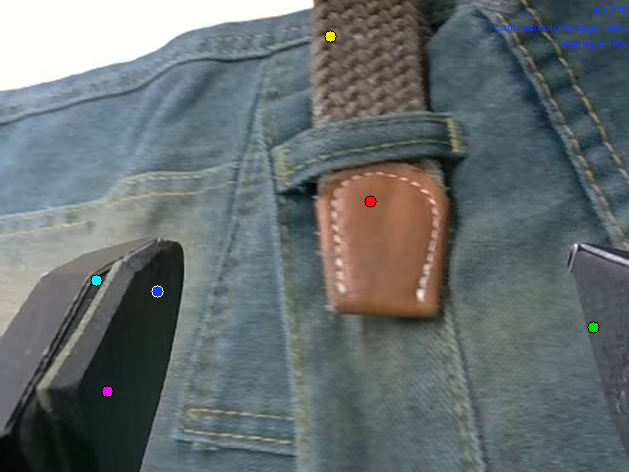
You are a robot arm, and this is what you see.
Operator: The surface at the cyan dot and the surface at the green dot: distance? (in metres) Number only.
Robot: 0.074
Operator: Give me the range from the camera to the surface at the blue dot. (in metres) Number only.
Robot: 0.085
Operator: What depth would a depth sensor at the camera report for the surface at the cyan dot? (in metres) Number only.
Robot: 0.073
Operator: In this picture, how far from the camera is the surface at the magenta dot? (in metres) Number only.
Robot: 0.066
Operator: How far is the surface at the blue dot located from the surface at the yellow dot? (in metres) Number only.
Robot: 0.122
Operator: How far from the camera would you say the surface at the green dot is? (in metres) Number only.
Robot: 0.092
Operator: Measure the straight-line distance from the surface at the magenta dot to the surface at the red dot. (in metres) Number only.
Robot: 0.096
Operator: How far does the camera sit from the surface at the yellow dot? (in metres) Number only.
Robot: 0.183
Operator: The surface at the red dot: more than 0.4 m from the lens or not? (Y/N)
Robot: N
